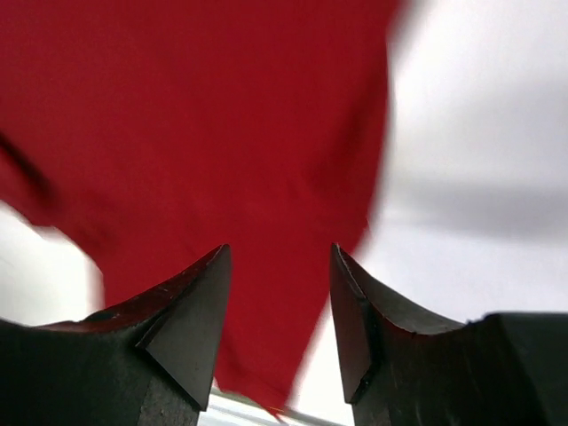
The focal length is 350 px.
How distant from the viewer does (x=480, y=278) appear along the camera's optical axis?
19.6cm

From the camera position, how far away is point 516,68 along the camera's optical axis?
0.156m

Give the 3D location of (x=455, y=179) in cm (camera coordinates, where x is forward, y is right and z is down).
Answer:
(18.1, 8.6, -1.6)

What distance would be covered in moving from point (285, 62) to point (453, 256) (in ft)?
0.459

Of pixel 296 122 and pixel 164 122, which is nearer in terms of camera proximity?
pixel 296 122

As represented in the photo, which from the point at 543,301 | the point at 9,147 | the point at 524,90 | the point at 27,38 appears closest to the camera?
the point at 524,90

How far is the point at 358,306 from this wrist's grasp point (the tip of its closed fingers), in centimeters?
6.9

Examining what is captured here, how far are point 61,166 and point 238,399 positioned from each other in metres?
0.231

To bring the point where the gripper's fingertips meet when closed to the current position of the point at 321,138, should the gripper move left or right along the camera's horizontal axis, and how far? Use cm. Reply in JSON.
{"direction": "right", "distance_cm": 2.2}

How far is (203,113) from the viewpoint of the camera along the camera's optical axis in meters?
0.206

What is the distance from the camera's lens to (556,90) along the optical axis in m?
0.155

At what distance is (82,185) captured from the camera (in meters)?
0.254

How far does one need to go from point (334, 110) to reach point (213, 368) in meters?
0.132

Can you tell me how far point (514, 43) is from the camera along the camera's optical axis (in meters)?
0.153

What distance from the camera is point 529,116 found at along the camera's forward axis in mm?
161

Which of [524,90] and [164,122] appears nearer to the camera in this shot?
[524,90]

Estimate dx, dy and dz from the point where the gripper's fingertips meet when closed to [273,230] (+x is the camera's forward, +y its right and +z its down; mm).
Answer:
(72, -6, -6)

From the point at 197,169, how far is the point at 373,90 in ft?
0.380

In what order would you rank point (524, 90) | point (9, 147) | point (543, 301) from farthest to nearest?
1. point (9, 147)
2. point (543, 301)
3. point (524, 90)

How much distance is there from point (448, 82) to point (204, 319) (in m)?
0.152

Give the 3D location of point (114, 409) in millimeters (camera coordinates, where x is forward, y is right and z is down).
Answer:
(60, -31, 34)

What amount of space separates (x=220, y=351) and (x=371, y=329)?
0.768 feet

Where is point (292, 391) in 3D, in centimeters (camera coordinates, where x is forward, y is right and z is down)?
(26.9, 0.1, 14.0)

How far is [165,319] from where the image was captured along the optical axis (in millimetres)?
75

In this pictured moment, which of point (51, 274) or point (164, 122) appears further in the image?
point (51, 274)

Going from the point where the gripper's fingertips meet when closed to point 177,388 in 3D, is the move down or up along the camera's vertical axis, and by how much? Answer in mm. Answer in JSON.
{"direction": "down", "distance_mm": 23}

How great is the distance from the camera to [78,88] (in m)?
0.227
